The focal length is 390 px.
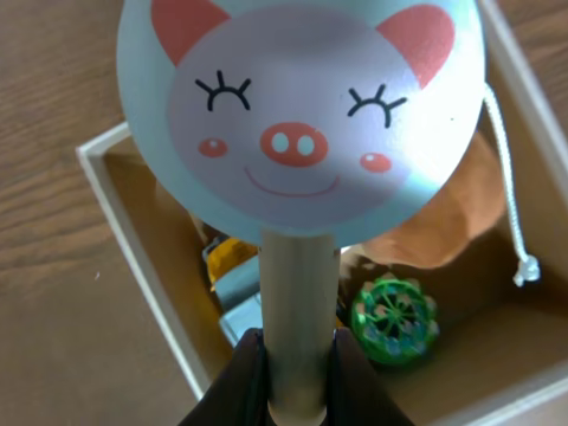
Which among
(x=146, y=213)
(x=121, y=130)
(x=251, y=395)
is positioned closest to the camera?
(x=251, y=395)

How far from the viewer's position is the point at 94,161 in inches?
6.63

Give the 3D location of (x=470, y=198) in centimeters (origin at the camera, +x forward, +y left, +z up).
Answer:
(18.0, -8.8, 0.7)

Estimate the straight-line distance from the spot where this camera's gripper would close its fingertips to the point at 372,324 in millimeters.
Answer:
149

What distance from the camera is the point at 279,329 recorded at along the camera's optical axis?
3.03 inches

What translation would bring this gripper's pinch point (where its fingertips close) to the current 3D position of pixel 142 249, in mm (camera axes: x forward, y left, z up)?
(78, 64, 18)

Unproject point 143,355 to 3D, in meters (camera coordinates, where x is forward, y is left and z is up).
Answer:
(0.274, 0.100, -0.101)

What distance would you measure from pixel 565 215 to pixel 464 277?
0.090 meters

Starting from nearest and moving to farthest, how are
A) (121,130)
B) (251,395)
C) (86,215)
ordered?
(251,395) < (121,130) < (86,215)

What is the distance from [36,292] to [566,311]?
1.113 feet

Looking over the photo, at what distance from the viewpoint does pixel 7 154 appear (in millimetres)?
276

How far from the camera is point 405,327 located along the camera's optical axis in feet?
0.748

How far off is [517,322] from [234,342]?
0.163 meters

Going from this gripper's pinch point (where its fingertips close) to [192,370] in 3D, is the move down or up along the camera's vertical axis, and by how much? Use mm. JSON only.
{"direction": "down", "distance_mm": 36}

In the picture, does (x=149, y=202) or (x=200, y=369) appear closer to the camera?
(x=200, y=369)

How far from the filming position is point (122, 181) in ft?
0.597

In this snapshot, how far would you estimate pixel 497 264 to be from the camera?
256mm

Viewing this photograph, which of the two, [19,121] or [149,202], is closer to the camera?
[149,202]

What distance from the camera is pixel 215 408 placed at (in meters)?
0.061

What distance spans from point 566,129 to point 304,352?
270 mm

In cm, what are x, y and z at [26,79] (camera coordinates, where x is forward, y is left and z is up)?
(27.3, 18.2, 9.4)

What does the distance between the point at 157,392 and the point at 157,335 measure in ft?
0.135

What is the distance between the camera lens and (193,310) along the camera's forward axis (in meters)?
0.194

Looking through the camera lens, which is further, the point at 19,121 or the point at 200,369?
the point at 19,121

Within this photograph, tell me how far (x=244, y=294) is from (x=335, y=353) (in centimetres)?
12.4

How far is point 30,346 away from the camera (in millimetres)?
278

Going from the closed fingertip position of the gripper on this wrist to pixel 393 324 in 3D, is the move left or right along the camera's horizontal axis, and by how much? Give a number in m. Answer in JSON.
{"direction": "right", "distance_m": 0.065}
